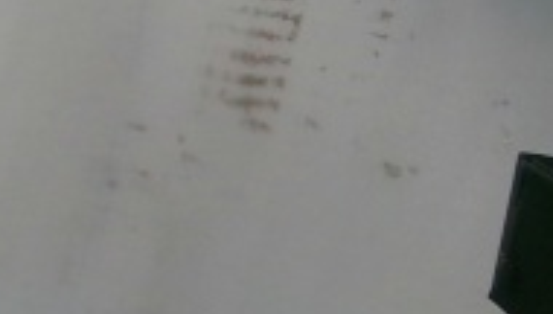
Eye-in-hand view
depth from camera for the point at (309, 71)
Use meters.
0.318 m.
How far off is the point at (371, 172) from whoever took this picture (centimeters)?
31.7 cm.
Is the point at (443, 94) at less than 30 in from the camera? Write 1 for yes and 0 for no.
1
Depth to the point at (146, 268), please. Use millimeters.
311 mm.
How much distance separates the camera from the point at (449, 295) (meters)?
0.316 m.
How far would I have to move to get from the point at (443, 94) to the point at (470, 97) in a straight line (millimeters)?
12 mm.
